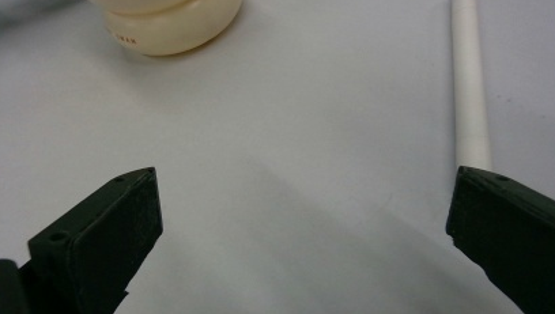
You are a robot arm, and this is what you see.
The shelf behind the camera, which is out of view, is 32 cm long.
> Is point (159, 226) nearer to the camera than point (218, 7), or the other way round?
point (159, 226)
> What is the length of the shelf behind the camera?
The shelf behind the camera is 32 cm long.
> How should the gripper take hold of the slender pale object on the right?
Gently, across its narrow width
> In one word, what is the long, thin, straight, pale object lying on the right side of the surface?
Stick
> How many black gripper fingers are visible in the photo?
There are two black gripper fingers.
